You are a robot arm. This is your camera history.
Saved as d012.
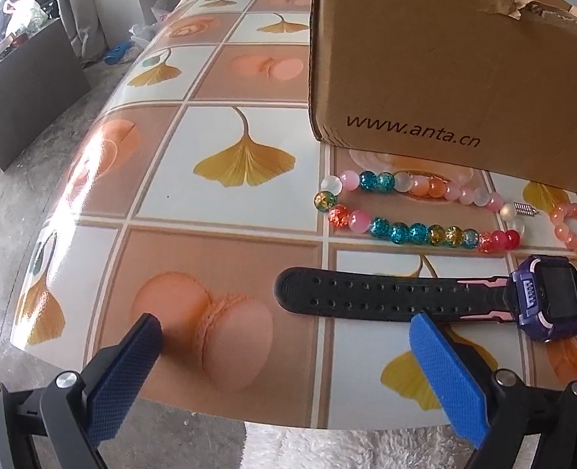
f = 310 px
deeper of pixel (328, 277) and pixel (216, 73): pixel (216, 73)
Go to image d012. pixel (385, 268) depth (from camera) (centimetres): 12.7
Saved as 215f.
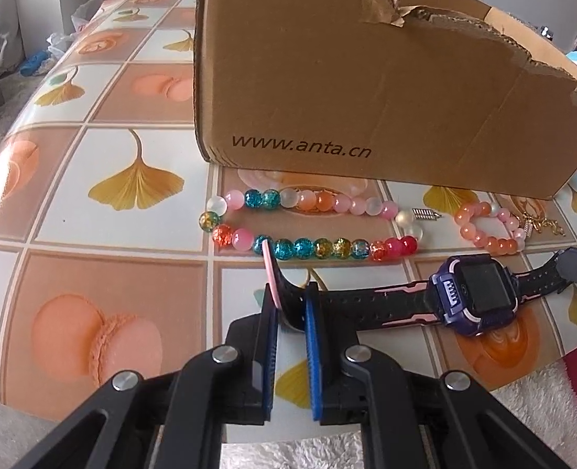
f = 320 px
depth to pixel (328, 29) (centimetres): 11.1
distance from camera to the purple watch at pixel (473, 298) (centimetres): 13.4
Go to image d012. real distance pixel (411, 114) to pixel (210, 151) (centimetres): 10.9
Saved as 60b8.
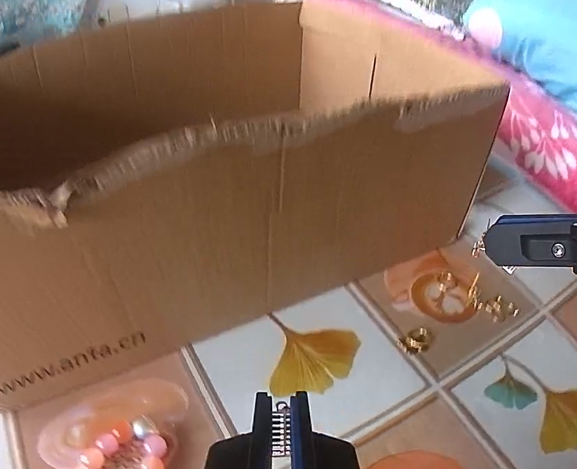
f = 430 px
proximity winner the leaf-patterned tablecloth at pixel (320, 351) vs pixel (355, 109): pixel (355, 109)
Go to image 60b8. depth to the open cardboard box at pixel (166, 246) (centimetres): 15.7
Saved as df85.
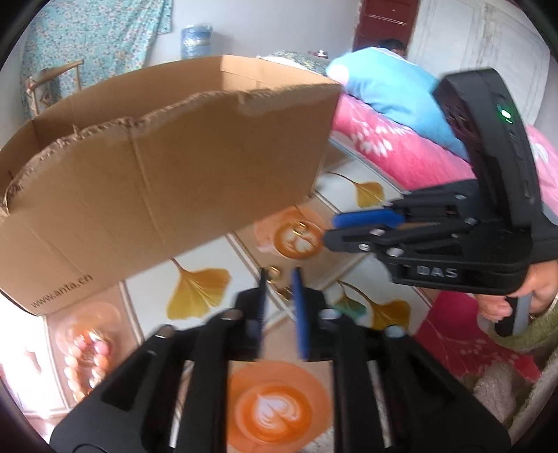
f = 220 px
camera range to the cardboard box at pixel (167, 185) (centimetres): 10.2
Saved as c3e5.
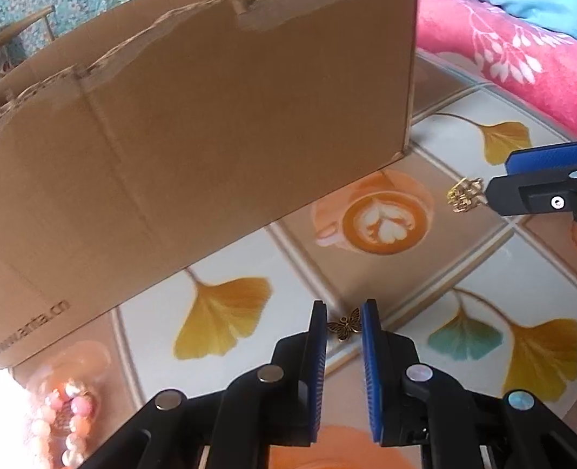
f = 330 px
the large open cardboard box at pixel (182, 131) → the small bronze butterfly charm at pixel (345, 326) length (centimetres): 9.7
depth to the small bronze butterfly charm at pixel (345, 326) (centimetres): 12.8
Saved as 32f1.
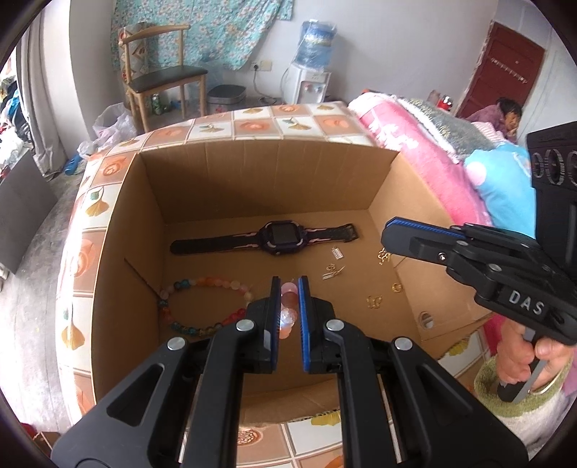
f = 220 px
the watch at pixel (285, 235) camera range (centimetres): 25.6
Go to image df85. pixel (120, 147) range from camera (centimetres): 7.0
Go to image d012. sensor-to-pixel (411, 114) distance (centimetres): 13.5
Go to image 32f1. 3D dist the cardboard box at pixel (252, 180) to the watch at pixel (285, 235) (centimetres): 7.4
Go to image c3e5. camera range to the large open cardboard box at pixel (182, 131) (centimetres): 11.3
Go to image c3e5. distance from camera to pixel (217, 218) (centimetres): 15.0
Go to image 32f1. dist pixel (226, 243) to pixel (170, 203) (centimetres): 8.3
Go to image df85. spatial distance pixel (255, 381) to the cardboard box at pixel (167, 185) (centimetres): 12.1
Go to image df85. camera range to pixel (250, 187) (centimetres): 14.6
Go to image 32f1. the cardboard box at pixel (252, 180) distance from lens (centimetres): 23.9
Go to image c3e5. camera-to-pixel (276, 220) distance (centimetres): 17.0
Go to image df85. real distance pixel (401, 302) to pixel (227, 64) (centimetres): 33.8
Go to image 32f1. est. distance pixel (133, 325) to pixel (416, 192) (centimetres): 30.6
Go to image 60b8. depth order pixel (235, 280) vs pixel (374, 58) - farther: pixel (374, 58)
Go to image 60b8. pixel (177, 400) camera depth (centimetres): 18.0
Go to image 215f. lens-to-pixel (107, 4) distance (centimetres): 38.4
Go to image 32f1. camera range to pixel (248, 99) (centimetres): 154.8
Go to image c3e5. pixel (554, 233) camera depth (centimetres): 13.0
